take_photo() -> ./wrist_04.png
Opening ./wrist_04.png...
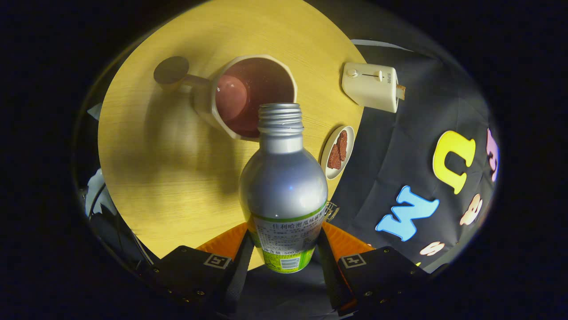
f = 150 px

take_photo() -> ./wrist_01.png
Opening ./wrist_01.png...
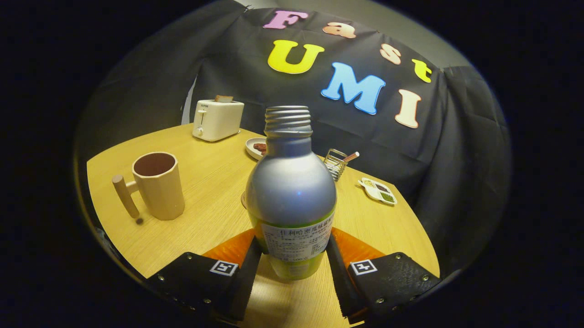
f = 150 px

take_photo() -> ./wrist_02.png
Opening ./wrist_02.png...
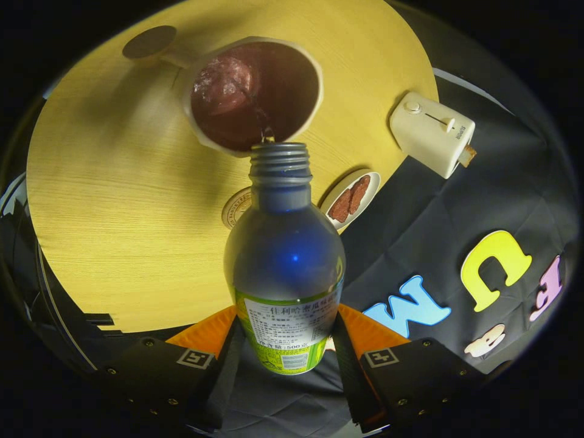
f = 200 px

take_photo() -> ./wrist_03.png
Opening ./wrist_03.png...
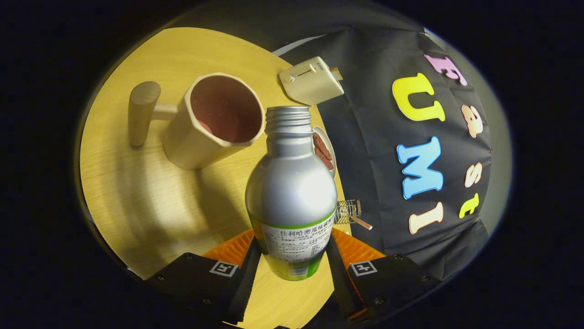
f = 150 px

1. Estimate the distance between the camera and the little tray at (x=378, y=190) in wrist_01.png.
46.9 cm
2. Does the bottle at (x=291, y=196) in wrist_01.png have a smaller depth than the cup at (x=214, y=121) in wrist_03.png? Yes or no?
yes
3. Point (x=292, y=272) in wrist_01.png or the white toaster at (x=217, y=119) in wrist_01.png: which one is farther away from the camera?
the white toaster at (x=217, y=119) in wrist_01.png
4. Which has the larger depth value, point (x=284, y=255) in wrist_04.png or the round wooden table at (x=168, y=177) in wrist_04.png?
the round wooden table at (x=168, y=177) in wrist_04.png
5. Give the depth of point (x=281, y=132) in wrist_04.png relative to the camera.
7.9 cm
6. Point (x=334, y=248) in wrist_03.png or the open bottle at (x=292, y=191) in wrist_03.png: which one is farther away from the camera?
point (x=334, y=248) in wrist_03.png
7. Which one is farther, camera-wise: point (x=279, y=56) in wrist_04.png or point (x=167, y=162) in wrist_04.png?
point (x=279, y=56) in wrist_04.png
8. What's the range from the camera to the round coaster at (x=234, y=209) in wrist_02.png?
29.8 cm
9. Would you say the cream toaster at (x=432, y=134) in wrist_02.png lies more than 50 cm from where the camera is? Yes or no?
no
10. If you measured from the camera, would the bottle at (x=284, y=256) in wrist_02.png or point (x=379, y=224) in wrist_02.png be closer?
the bottle at (x=284, y=256) in wrist_02.png
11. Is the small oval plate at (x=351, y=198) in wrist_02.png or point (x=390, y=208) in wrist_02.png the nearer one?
the small oval plate at (x=351, y=198) in wrist_02.png
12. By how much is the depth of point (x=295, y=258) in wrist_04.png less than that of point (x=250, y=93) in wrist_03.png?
4.8 cm
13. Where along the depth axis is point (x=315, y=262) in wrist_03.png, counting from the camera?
11.1 cm
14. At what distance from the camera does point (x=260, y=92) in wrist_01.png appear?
72.4 cm
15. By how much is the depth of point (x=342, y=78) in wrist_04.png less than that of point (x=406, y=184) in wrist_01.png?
35.5 cm
